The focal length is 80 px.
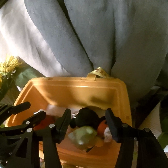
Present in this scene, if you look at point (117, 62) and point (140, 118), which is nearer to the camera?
point (117, 62)

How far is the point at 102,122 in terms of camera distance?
170 millimetres

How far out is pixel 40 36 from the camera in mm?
209

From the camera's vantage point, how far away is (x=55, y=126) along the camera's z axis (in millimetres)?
73

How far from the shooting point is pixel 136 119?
0.221 m

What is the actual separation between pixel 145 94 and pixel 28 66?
38.7 cm

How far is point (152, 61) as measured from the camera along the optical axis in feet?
0.293

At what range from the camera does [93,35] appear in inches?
5.14

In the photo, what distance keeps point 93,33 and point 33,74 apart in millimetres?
230

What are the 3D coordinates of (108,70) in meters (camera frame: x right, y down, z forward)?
(0.059, -0.033, 0.187)

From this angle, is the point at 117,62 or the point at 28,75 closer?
the point at 117,62

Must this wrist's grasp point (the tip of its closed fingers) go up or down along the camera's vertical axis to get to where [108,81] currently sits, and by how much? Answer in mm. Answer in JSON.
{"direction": "up", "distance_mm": 50}

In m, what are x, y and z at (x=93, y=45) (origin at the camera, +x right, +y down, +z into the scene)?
(0.019, -0.079, 0.151)

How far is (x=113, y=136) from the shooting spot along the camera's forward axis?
67 mm

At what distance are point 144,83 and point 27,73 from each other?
343 mm

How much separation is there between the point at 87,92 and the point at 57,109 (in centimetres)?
16.2

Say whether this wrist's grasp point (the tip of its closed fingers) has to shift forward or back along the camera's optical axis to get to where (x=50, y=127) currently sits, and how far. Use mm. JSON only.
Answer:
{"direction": "back", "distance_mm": 56}

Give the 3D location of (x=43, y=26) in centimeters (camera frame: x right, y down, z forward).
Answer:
(-8.4, -11.6, 11.5)

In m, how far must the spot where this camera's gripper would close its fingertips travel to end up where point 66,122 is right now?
0.049

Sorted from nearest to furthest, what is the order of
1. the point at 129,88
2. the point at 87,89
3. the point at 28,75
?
the point at 129,88 < the point at 87,89 < the point at 28,75

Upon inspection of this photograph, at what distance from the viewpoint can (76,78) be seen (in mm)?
199

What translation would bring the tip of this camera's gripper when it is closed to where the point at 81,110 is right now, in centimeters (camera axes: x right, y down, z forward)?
(-1.6, 3.7, 11.3)

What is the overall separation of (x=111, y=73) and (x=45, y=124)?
0.232m

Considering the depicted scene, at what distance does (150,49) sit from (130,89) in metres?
0.111

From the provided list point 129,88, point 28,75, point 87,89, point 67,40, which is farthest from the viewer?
point 28,75

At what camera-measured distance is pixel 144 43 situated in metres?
0.074

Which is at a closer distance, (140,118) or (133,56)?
(133,56)
